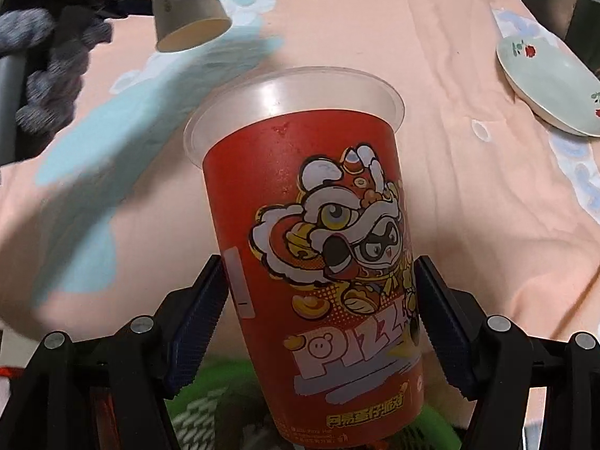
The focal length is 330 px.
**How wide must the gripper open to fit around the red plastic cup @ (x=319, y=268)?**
5.9 cm

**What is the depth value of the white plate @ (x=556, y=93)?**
32.5 cm

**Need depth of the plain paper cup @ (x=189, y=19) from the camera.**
22.3 cm

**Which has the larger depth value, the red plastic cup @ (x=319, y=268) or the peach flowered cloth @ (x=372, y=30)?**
The peach flowered cloth

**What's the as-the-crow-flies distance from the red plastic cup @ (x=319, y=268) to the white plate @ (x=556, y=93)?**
41.1 cm

